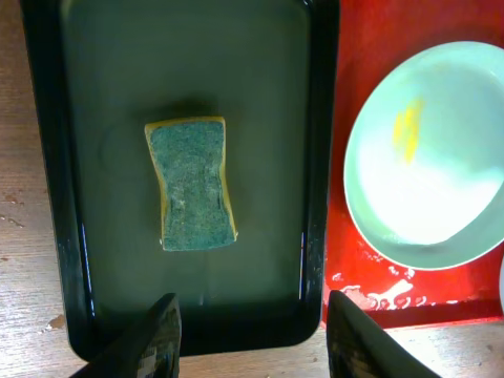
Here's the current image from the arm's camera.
With respect to the gripper, is the yellow-and-green sponge at pixel <190, 184> located on the left or on the right?
1) right
2) left
2
Am I to the right of the green tray at pixel <77, 210>, meaning I should slide left?
1) Yes
2) No
1
fingertips to the yellow-and-green sponge at pixel <190, 184>, forward component along the approach axis only?
1) 9.2 cm
2) 5.7 cm
3) 3.6 cm
4) 14.6 cm
4
